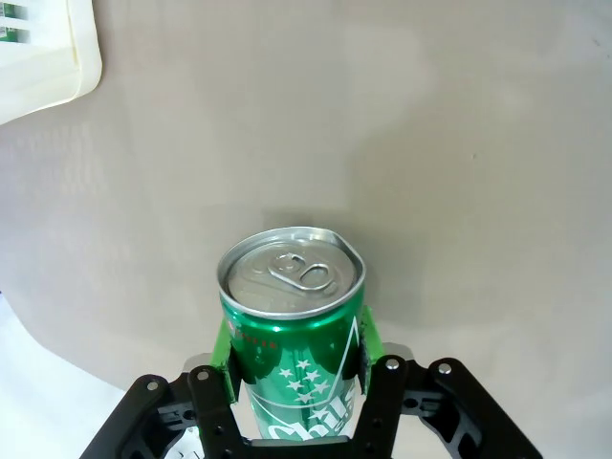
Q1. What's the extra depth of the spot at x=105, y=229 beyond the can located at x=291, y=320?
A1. Around 8.5 centimeters deeper.

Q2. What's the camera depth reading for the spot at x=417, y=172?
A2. About 12.0 centimeters from the camera.

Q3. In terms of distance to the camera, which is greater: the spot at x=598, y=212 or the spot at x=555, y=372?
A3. My answer is the spot at x=555, y=372.

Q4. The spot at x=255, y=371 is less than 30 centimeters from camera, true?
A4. Yep.

